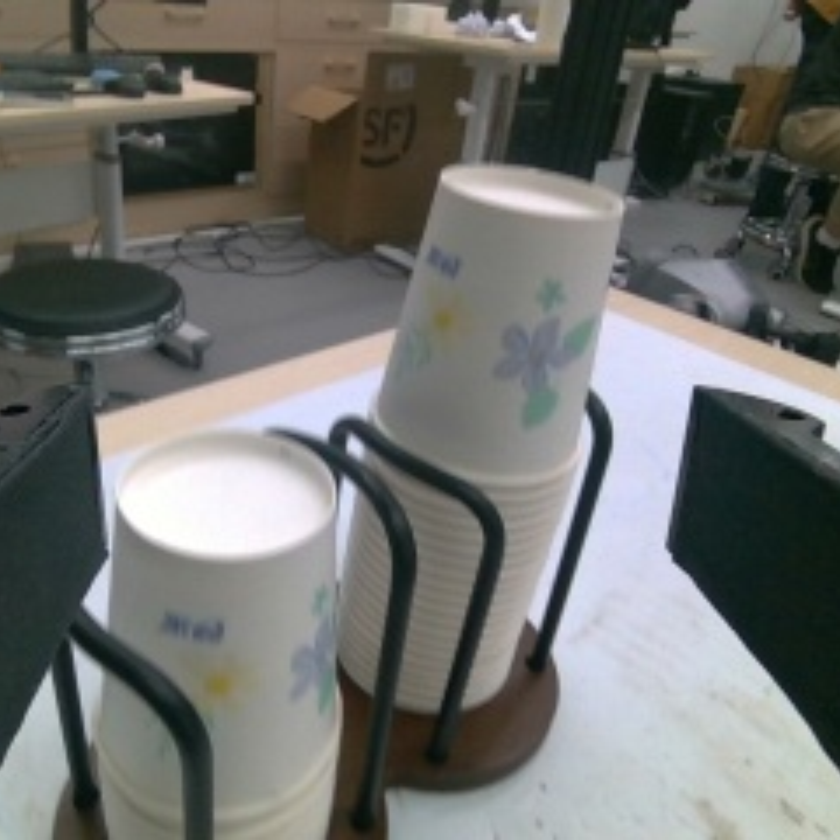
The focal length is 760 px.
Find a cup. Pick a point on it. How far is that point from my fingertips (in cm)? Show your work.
Where the fingertips would meet: pixel (383, 470), depth ≈ 11.4 cm
Cup: pixel (481, 404), depth ≈ 22.2 cm
Ahead = object depth - fingertip depth = 22.2 - 11.4 = 10.8 cm
Right of the fingertips ≈ 3.8 cm
Down from the fingertips ≈ -1.2 cm
Straight-line distance = √(ahead² + right² + down²) = √(10.8² + 3.8² + (-1.2)²) = 11.5 cm
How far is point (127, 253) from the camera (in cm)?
257.1
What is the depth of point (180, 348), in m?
1.872
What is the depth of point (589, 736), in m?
0.297
